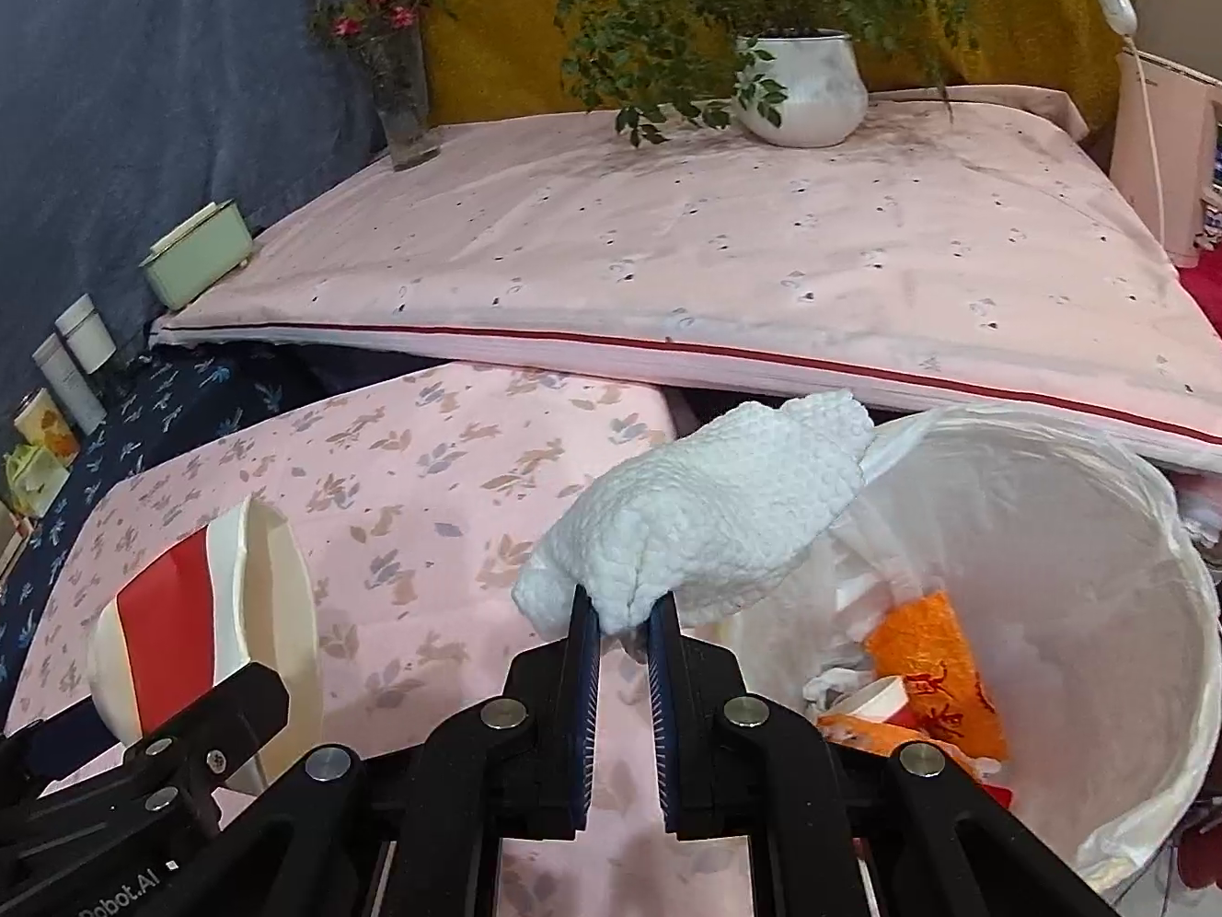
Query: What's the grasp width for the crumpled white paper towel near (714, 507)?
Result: 0.045 metres
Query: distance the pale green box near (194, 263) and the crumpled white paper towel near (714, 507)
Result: 0.954 metres
